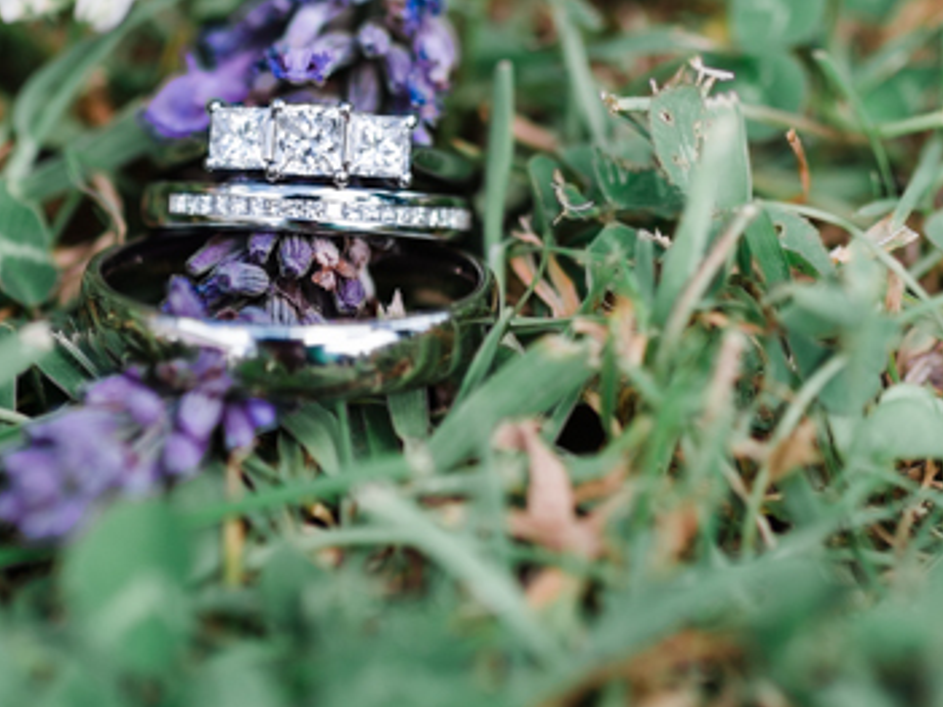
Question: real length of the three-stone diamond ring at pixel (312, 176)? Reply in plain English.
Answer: At full length, the three-stone diamond ring at pixel (312, 176) measures close to 1.9 cm.

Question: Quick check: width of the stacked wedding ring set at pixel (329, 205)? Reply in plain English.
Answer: To fit around the stacked wedding ring set at pixel (329, 205), the fingers should spread 2.3 cm.

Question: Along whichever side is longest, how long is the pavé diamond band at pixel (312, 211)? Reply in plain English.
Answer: The longest visible dimension of the pavé diamond band at pixel (312, 211) is 1.9 cm.

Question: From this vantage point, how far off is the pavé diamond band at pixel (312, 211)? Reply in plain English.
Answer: Looking through the camera, the pavé diamond band at pixel (312, 211) is about 13.1 cm away.

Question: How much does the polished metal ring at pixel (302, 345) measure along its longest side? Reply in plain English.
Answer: The physical length of the polished metal ring at pixel (302, 345) comes to roughly 2.3 cm.

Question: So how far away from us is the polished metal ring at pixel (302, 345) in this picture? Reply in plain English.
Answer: The distance from the camera to the polished metal ring at pixel (302, 345) is 12.3 cm.

